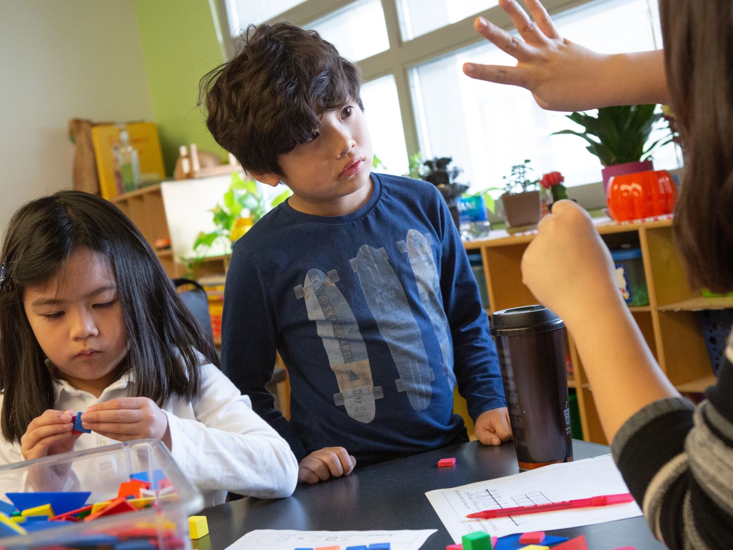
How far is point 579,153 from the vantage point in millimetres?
2975

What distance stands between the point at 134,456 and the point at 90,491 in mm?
51

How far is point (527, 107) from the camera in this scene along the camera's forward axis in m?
3.13

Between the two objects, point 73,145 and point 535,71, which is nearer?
point 535,71

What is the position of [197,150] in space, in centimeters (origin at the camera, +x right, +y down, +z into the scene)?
(-100, -74, 442)

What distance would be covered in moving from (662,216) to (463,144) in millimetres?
1529

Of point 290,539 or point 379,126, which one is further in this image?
point 379,126

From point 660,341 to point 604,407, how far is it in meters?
1.60

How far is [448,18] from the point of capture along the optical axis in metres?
3.40

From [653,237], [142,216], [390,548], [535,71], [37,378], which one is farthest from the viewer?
[142,216]

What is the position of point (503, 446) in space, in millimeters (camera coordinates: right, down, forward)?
(194, 242, 1043)

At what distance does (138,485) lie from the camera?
25.9 inches

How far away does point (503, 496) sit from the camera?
0.83 metres

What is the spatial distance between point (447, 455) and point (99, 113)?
501cm

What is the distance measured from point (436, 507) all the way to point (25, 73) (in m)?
5.28

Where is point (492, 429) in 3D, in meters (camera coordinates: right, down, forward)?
(0.19, 0.24, 1.14)

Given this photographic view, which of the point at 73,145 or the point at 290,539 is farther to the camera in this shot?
the point at 73,145

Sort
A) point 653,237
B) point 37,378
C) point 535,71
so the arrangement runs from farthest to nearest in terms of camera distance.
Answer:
point 653,237
point 37,378
point 535,71

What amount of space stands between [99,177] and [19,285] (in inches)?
160

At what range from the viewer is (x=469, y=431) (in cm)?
286

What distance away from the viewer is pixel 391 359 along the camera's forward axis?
128 centimetres

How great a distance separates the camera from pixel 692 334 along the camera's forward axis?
7.14ft

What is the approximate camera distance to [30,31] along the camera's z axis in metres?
5.24
